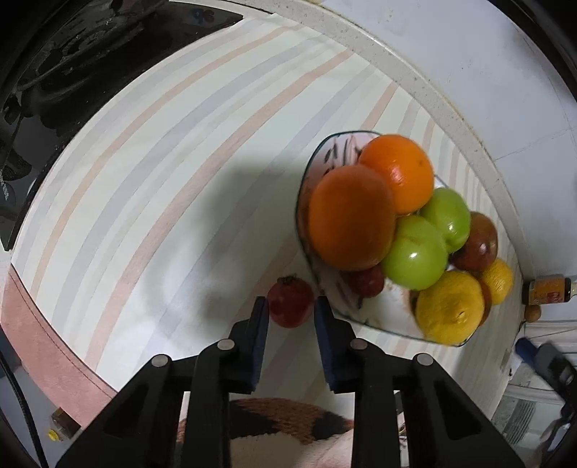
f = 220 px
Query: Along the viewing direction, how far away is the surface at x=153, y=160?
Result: 13.3 centimetres
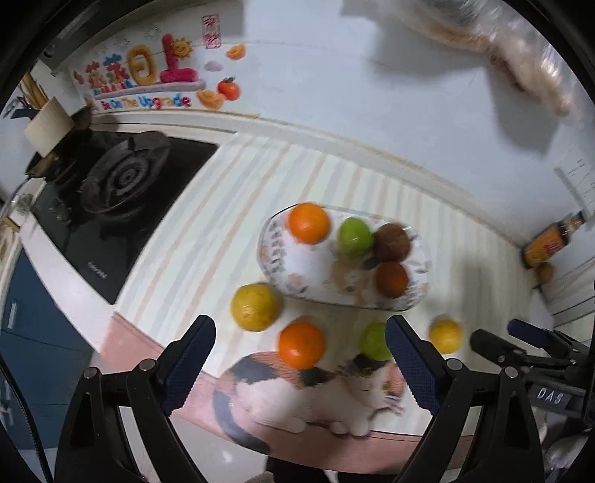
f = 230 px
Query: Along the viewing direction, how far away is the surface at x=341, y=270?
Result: 34.4 centimetres
